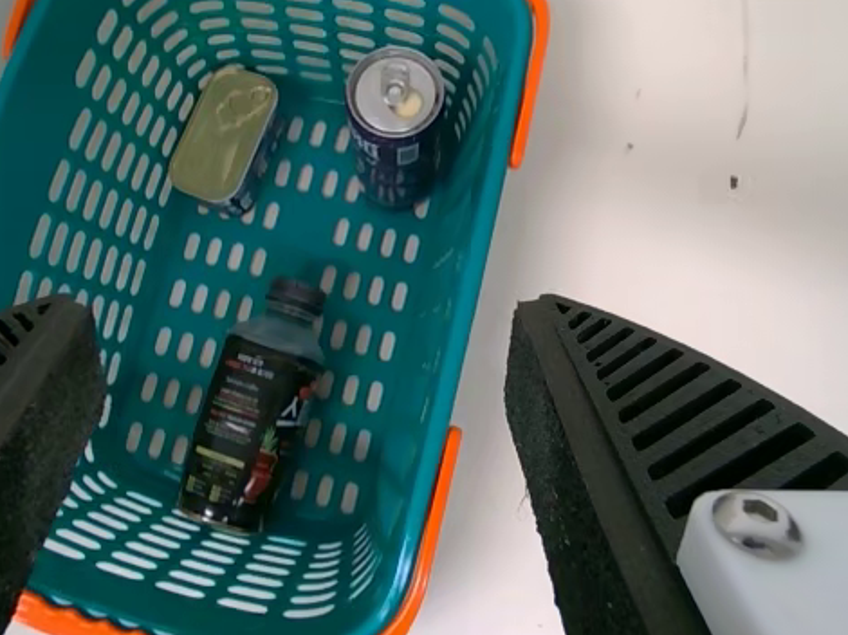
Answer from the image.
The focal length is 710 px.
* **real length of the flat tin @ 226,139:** 0.101 metres.
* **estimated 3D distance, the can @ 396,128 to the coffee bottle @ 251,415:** 0.199 metres.
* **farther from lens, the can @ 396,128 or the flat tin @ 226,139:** The flat tin.
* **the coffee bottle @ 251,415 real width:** 0.062 metres.
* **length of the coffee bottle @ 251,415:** 0.160 metres.
